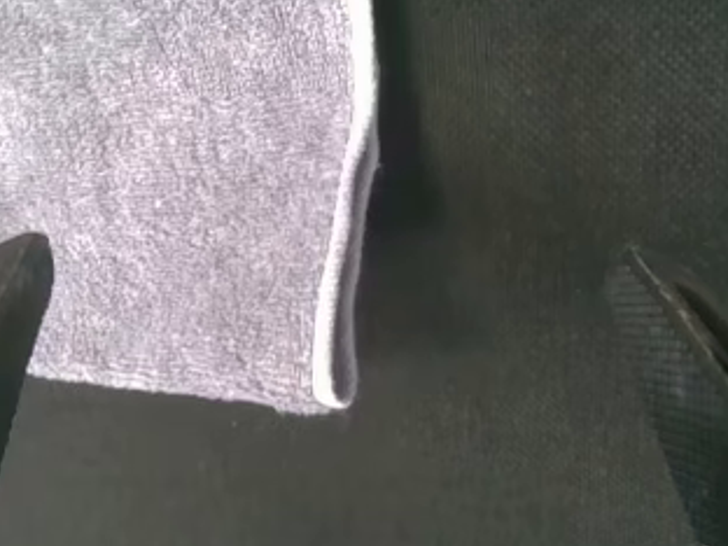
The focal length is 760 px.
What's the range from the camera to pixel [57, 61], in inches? Depth: 7.7 inches.
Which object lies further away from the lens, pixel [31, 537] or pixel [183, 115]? Pixel [31, 537] is the more distant one.
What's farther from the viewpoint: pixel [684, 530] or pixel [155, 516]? Pixel [155, 516], it's more distant.
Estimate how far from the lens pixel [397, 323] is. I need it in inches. Looks like 8.6 inches.
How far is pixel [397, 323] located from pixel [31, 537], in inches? It's about 7.6 inches.
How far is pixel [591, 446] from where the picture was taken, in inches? Somewhere near 8.8 inches.
